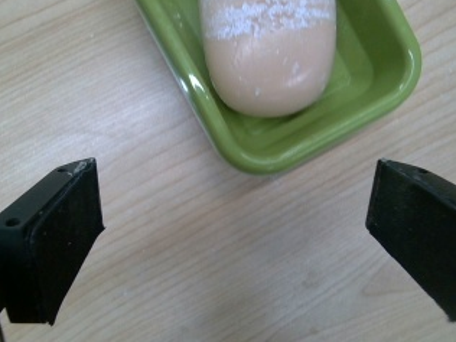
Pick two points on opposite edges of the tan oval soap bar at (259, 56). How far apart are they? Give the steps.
Real span ~ 5.2 cm
Opposite edges: (205, 56), (332, 56)
Span in pixels = 332 - 205 = 127 px
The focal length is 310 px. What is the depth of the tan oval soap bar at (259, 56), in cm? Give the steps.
Distance = focal length * real span / span in pixels = 310 * 5.2 / 127 = 12.7 cm
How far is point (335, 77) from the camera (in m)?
0.152
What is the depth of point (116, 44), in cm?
16.3
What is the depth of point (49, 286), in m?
0.070
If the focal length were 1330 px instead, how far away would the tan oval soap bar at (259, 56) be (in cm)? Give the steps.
Distance = focal length * real span / span in pixels = 1330 * 5.2 / 127 = 54.5 cm
